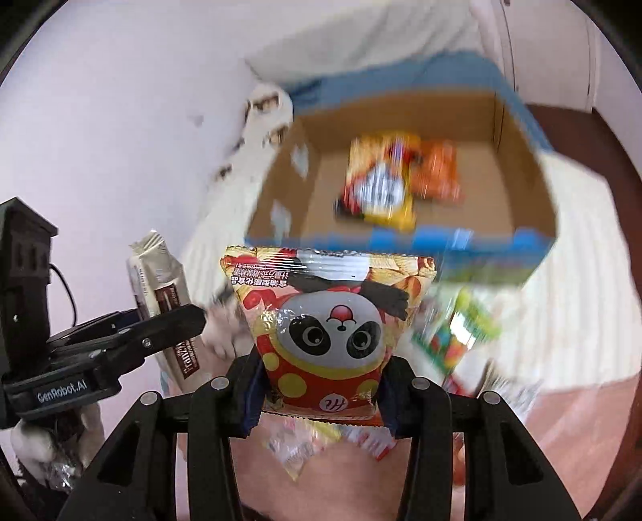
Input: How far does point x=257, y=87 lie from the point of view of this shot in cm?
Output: Along the camera's viewing axis, point x=257, y=87 is 122.0 cm out.
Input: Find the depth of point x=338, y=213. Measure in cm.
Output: Point x=338, y=213 sits 35.5 cm from the camera.
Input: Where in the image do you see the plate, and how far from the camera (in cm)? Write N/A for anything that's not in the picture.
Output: N/A
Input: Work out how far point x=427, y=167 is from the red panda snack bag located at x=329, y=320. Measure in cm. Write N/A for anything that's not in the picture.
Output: As the crow flies, point x=427, y=167 to the red panda snack bag located at x=329, y=320 is 29.6 cm.
